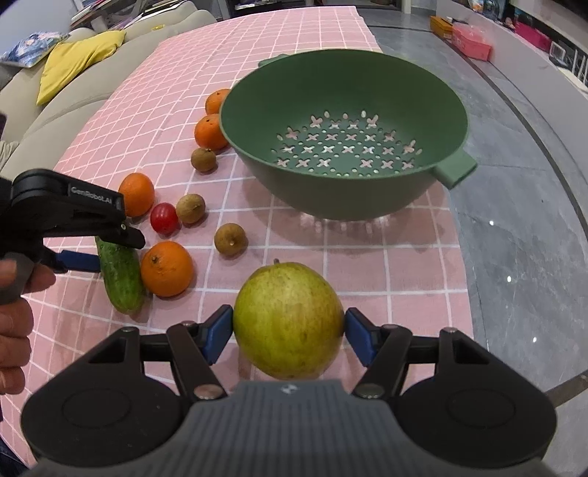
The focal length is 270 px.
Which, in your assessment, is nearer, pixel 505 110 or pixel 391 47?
pixel 505 110

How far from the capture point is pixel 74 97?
606 millimetres

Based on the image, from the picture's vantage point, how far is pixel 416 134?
0.239 meters

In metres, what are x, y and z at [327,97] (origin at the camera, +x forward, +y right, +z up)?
(0.272, 0.041, 0.165)

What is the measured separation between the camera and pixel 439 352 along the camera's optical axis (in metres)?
0.071

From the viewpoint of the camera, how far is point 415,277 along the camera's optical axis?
193 millimetres

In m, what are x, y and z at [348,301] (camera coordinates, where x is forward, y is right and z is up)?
(0.192, 0.041, -0.039)

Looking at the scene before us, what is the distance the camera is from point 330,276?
0.667 feet

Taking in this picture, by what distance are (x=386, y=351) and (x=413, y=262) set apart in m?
0.140

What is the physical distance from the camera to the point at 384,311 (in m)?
0.185

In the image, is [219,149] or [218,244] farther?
[219,149]

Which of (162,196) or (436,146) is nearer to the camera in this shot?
(436,146)

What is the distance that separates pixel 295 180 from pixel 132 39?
1.420 m

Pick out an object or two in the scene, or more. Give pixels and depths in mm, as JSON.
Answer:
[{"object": "big round yellow-green apple-like fruit", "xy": [289, 325], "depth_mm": 109}, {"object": "small orange mandarin", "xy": [167, 269], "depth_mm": 191}]

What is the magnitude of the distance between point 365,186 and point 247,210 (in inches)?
4.96

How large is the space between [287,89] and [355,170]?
0.364ft

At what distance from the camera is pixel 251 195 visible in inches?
9.95

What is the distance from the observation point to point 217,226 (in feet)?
0.793
